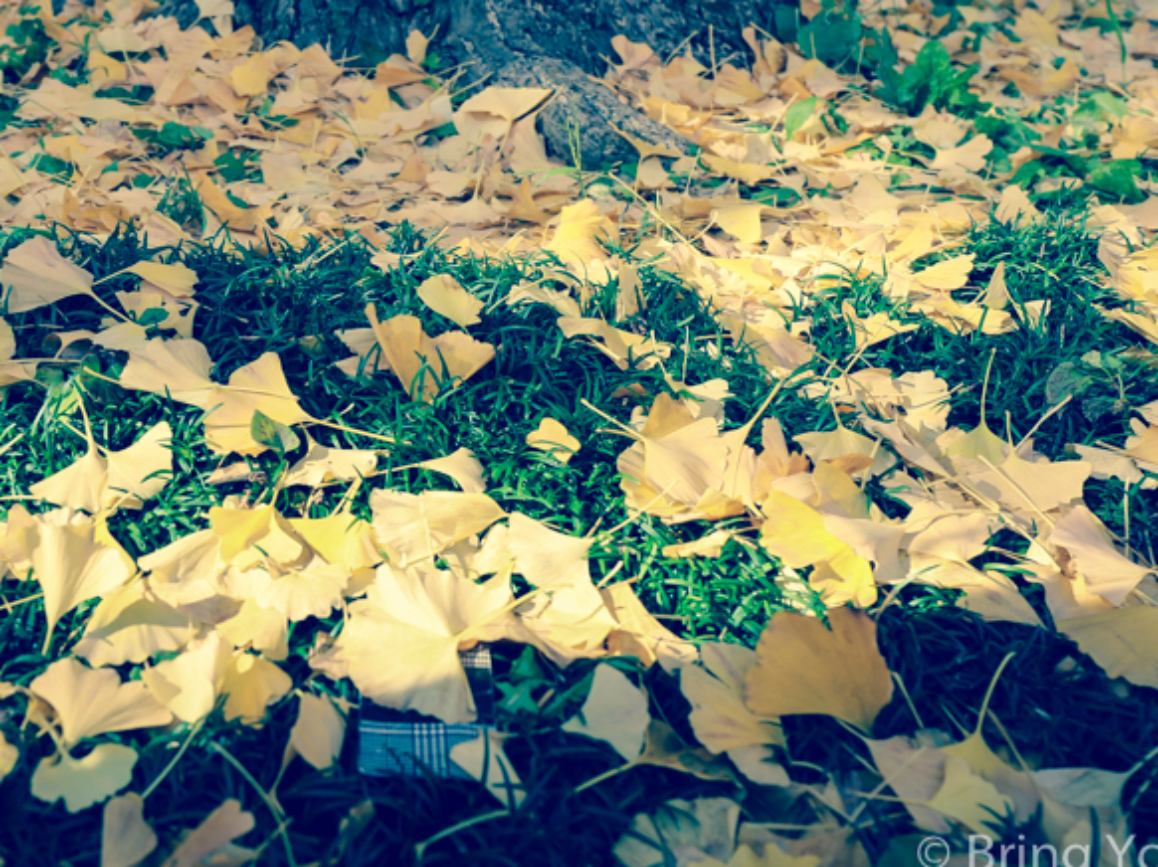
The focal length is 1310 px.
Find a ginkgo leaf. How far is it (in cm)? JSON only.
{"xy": [418, 639], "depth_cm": 57.1}
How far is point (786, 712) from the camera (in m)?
0.548
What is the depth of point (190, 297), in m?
0.816
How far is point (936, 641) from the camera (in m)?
0.599
